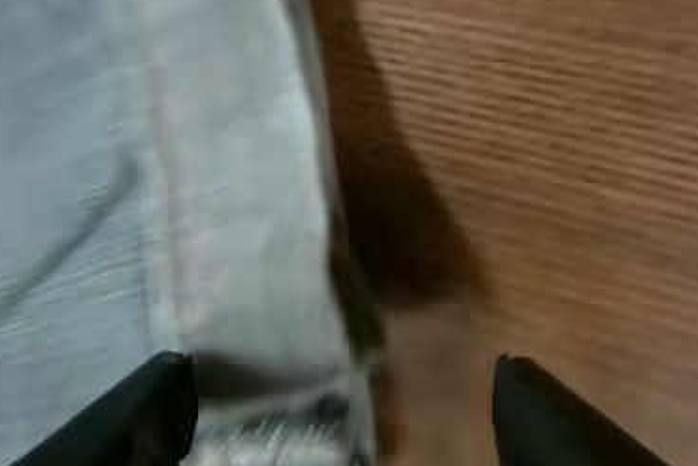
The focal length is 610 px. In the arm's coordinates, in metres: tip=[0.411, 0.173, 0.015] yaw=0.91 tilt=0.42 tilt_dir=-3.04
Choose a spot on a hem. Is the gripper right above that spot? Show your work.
Hem: pixel (248, 161)
Going straight down, the gripper lands at: (384, 318)
Gap right in the image ≈ -0.028 m
Gap up in the image ≈ 0.030 m
Image right, in the arm's axes = (cos(yaw), sin(yaw)) = (cos(0.91), sin(0.91)) = (0.614, 0.790)
Image up, in the arm's axes = (-sin(yaw), cos(yaw)) = (-0.790, 0.614)
Move = gap right × image right + gap up × image up = -0.028 × (0.614, 0.790) + 0.030 × (-0.790, 0.614) = (-0.041, -0.004) m
Target = tip + move = (0.411, 0.173) + (-0.041, -0.004) = (0.370, 0.169) m
Distance to move = √((-0.041)² + (-0.004)²) = 0.041 m
Lined up (within 0.02 m)? 0.041 ≥ 0.02, so no
